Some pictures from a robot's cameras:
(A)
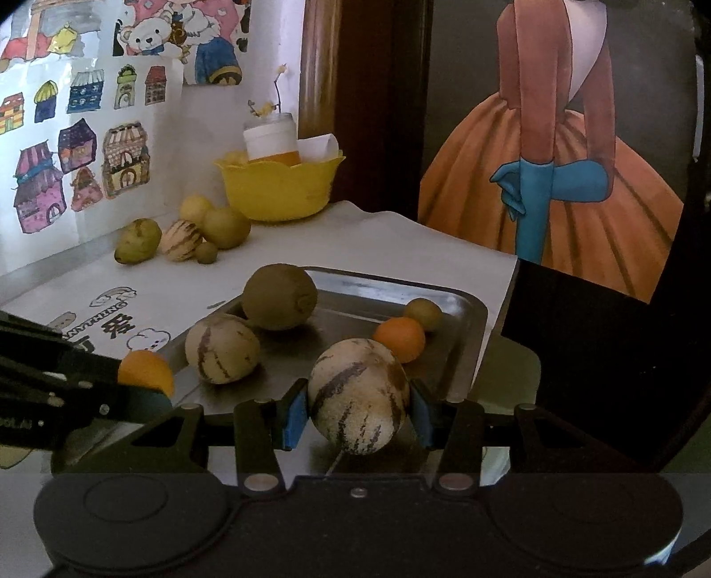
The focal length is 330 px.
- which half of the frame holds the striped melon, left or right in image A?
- left
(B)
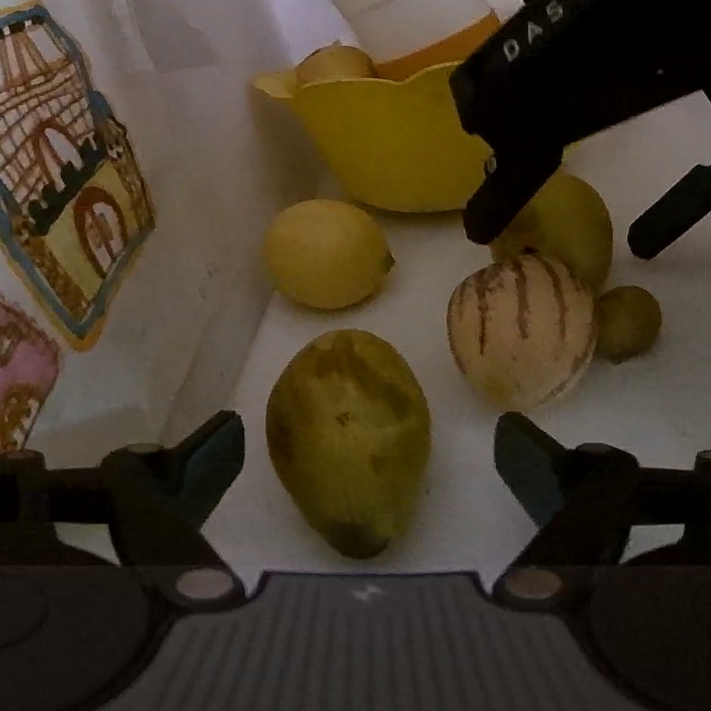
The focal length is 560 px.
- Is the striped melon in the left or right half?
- right
